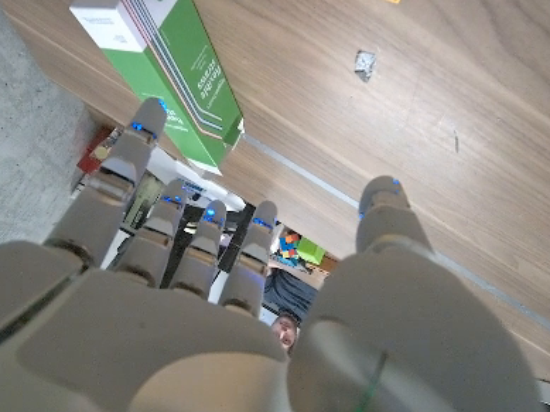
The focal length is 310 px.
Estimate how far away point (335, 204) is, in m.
0.499
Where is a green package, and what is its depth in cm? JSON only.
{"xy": [156, 40], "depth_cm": 26.4}
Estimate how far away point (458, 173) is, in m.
0.308
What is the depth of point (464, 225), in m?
0.377
